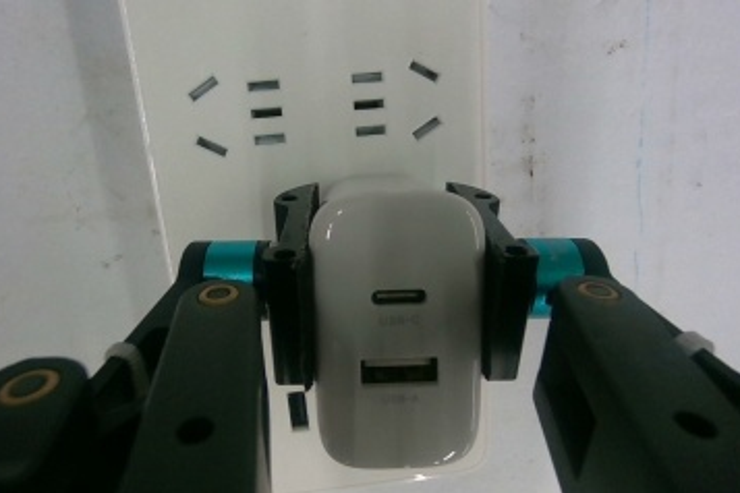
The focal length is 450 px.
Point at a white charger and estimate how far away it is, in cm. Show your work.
Position in the image: (396, 233)
Opposite edges: (318, 323), (479, 323)
Size in the image = 479 - 318 = 161 px
Real size ≈ 3.1 cm
Depth = focal length × real size / size in the image = 450 × 3.1 / 161 = 8.7 cm
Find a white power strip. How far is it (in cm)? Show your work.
Position in the image: (301, 92)
Opposite edges: (146, 133), (484, 74)
Size in the image = √((484 - 146)² + (133 - 74)²) = 343 px
Real size ≈ 8.5 cm
Depth = focal length × real size / size in the image = 450 × 8.5 / 343 = 11.2 cm
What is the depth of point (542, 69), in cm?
14.2
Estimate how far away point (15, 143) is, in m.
0.135
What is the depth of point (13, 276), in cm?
14.4
